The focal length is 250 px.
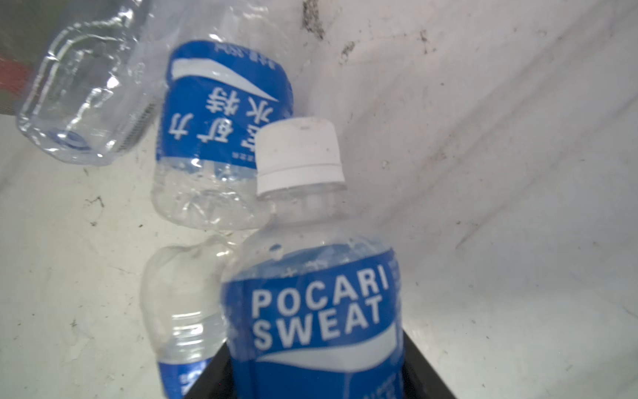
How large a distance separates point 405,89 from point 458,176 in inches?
2.11

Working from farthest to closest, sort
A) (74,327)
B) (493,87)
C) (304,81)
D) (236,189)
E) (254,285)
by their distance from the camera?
(74,327) → (304,81) → (493,87) → (236,189) → (254,285)

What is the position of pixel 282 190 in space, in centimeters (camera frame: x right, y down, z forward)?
(-1.1, -0.3, 7.8)

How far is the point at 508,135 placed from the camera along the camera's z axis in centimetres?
13.0

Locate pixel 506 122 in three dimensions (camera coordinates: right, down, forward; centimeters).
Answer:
(9.7, -3.8, 13.0)

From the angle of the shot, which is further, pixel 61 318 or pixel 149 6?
pixel 61 318

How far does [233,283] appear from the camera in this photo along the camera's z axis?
2.64 inches

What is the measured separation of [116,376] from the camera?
0.192m

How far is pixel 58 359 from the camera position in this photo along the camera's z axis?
206 mm

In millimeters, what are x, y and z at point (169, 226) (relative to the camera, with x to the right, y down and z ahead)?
(-107, 18, 178)

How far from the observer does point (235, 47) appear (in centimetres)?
10.3

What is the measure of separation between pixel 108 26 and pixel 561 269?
267 millimetres

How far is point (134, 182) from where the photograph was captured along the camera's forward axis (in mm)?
185

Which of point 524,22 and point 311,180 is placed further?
point 524,22

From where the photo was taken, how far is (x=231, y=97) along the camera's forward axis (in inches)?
4.01

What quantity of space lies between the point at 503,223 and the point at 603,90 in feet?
0.241

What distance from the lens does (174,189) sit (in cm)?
10.7

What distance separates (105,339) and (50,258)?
82mm

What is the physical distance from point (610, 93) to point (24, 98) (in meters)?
0.305

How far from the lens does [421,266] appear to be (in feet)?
0.461

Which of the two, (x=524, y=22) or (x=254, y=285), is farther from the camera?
(x=524, y=22)

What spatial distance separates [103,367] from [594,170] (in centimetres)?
33.9

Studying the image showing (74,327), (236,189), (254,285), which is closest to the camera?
(254,285)
